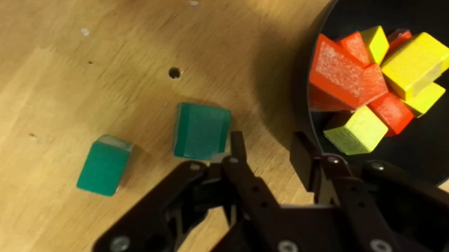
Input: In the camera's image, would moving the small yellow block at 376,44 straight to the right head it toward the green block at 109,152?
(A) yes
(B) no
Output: B
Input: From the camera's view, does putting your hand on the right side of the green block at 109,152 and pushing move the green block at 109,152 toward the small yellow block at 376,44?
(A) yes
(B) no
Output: B
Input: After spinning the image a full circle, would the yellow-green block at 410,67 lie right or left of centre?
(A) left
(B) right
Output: B
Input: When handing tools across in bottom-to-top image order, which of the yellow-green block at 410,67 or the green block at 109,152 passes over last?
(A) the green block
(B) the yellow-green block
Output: B
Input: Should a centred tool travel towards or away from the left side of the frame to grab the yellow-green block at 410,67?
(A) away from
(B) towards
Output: A
